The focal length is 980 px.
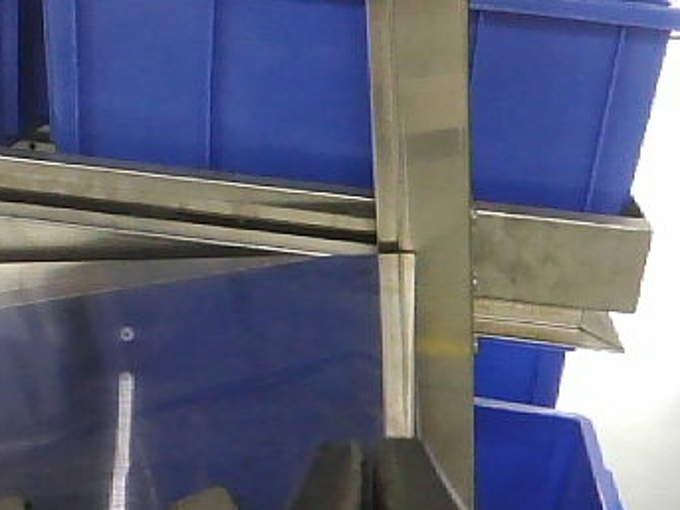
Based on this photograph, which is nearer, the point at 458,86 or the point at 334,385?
the point at 334,385

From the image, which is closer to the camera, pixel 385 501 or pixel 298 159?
pixel 385 501

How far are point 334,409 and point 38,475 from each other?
134 millimetres

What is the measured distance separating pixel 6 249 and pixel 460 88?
333mm

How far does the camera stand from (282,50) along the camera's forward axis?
0.70 meters

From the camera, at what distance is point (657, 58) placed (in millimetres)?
685

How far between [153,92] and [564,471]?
30.05 inches

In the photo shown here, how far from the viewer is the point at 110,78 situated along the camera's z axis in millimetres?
728

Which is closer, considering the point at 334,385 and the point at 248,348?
the point at 334,385

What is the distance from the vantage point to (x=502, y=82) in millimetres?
703

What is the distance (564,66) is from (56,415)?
0.42 metres

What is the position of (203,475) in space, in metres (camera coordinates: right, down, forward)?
(-0.058, 0.094, 0.419)

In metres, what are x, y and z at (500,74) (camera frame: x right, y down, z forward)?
(0.115, -0.129, 0.700)

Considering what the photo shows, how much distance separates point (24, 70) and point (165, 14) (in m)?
0.15

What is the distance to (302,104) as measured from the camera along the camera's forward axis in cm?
71.9

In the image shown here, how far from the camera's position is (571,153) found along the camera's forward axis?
2.353 ft

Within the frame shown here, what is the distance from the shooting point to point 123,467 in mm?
428

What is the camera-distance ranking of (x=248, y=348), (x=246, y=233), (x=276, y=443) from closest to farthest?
(x=276, y=443), (x=248, y=348), (x=246, y=233)

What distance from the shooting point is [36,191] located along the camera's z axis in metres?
0.71

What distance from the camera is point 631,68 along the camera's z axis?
2.261 feet

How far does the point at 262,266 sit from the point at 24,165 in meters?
0.20

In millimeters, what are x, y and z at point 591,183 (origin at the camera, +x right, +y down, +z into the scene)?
(187, -53, 723)

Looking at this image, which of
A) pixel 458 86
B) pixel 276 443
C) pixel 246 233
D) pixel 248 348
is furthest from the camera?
pixel 246 233
